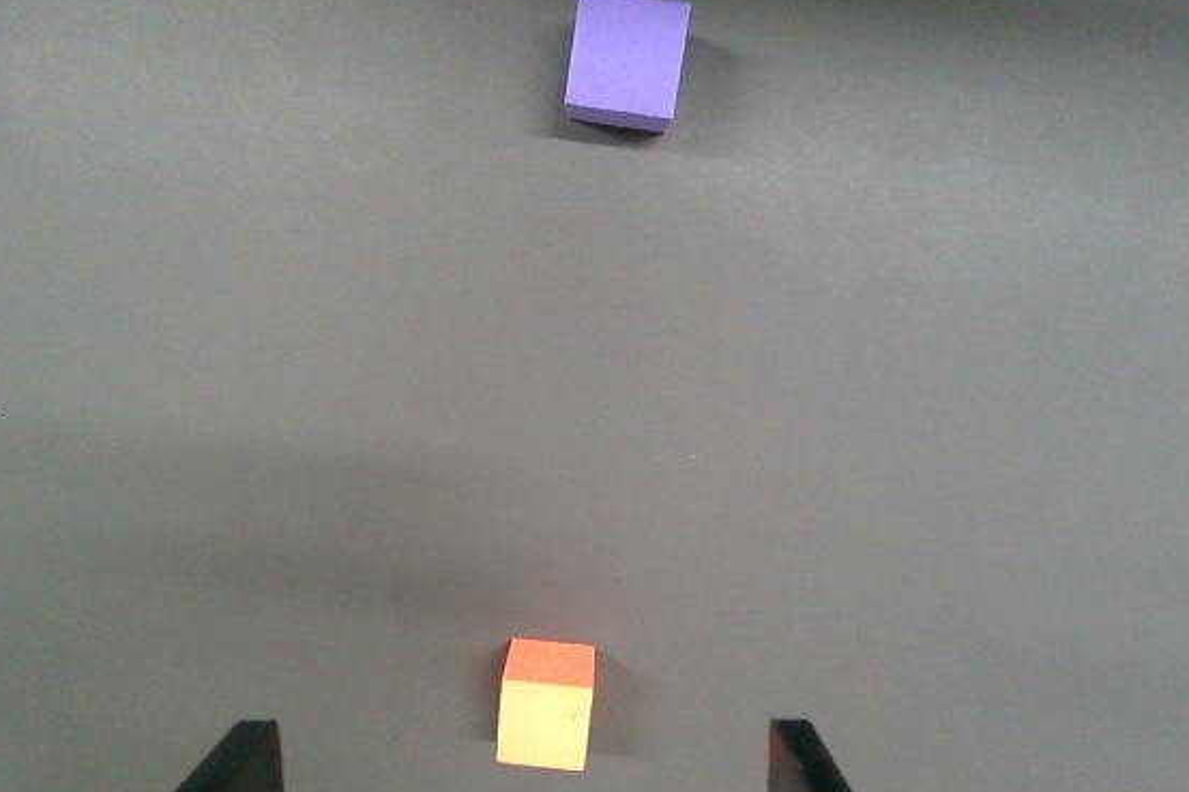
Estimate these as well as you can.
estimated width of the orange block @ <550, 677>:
0.061 m.
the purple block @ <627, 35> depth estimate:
0.452 m.
